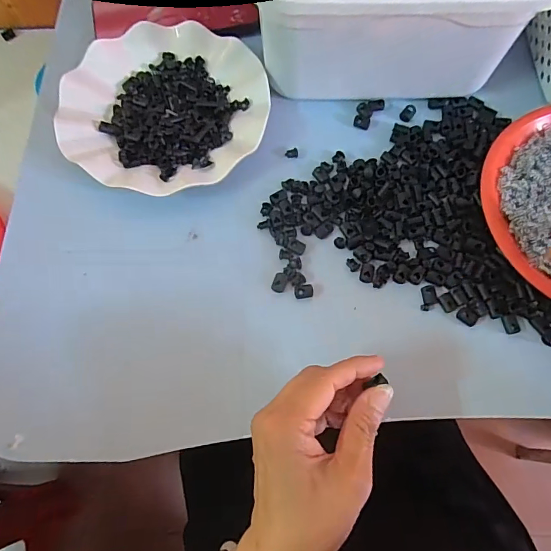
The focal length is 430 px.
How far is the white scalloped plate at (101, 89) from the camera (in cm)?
39.3
